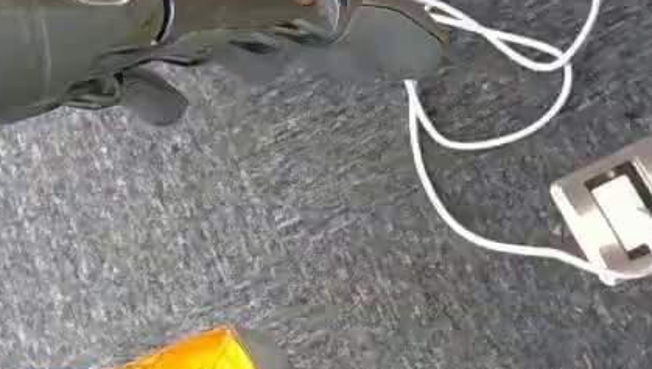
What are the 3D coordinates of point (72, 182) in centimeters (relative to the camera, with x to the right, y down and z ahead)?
(-28.4, -0.2, 72.9)

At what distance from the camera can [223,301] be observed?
0.68 metres

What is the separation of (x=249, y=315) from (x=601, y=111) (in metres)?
0.40

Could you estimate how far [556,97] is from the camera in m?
0.69

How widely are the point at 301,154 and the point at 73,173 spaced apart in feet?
0.84

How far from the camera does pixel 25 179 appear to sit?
73.6 centimetres

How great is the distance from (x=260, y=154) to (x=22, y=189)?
0.908ft

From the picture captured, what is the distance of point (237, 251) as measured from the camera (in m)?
0.69

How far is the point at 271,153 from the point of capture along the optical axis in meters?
0.71

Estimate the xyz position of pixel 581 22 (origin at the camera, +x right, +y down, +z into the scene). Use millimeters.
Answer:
(251, -159, 703)

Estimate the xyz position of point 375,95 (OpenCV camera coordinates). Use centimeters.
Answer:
(4.9, -9.0, 71.1)

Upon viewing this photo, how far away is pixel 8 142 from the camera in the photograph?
2.454 feet

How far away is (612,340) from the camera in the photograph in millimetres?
629

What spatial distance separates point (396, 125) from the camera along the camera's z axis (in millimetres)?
702

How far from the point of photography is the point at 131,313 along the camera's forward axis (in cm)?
68.8

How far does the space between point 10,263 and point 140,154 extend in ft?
0.63

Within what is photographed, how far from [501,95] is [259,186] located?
261 mm

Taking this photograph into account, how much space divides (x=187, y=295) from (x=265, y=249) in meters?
0.10
